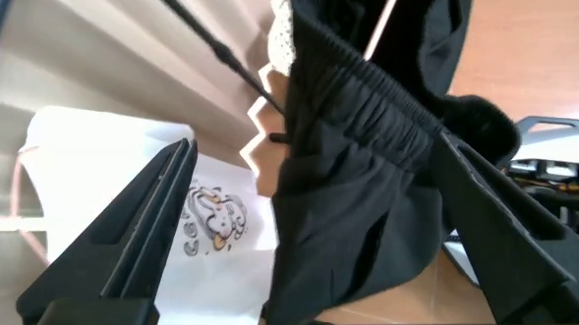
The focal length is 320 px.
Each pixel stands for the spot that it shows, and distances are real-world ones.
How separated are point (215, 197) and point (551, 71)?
128.7 cm

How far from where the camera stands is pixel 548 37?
1182 millimetres

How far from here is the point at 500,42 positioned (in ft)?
4.076

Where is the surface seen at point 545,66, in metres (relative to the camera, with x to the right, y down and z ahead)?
(0.955, -0.360, 1.171)

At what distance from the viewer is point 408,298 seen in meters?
1.252

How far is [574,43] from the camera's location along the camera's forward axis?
3.764 ft

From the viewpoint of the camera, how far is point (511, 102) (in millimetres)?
1195

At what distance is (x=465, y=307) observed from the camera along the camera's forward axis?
1.173 metres

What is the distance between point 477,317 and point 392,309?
0.296 m

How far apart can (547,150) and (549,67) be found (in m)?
0.451

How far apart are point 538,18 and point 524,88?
0.941 ft

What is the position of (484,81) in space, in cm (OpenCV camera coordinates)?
(77.0, -32.0, 124.4)

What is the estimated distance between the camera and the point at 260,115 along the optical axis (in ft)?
5.110

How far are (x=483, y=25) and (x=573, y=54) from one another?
12.87 inches

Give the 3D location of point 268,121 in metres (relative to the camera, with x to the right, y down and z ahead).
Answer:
(-0.097, -0.201, 1.539)

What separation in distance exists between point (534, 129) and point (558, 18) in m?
0.562

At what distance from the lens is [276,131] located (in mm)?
1482

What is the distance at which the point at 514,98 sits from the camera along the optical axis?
1.194 meters
